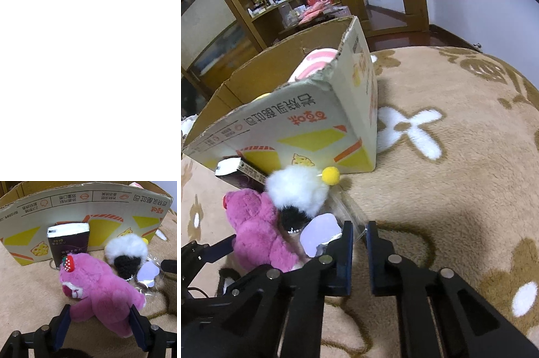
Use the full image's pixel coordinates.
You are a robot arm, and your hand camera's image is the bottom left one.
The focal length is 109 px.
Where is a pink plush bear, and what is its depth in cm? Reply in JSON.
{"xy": [99, 293], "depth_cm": 10.2}
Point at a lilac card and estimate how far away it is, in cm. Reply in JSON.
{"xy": [148, 274], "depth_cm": 14.1}
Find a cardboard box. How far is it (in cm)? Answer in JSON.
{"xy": [74, 209], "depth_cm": 9.3}
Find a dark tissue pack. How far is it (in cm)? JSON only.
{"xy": [69, 241], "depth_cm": 10.9}
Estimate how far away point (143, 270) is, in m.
0.144
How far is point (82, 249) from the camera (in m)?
0.128
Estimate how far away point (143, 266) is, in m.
0.148
